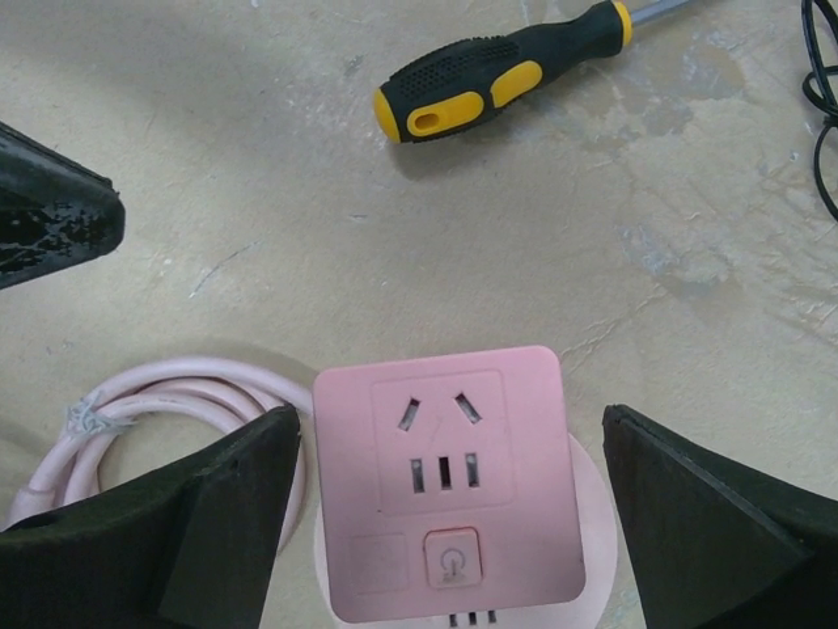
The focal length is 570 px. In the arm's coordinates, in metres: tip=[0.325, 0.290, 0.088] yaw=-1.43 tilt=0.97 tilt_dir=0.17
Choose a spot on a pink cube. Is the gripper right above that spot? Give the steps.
Pink cube: at (449, 485)
Going straight down, the gripper lands at: (451, 423)
Error right in the picture ≈ 0.000 m
Error up in the picture ≈ -0.013 m
Picture right, in the arm's axes = (cos(yaw), sin(yaw)) = (cos(-1.43), sin(-1.43)) = (0.140, -0.990)
Picture up, in the arm's axes = (-sin(yaw), cos(yaw)) = (0.990, 0.140)
Move = error right · picture right + error up · picture up = 0.000 · (0.140, -0.990) + (-0.013) · (0.990, 0.140) = (-0.013, -0.002) m
Goal = tip + move = (0.325, 0.290) + (-0.013, -0.002) = (0.312, 0.288) m
Distance to move = √((-0.013)² + (-0.002)²) = 0.013 m
Lined up (within 0.02 m)? 0.013 < 0.02, so yes
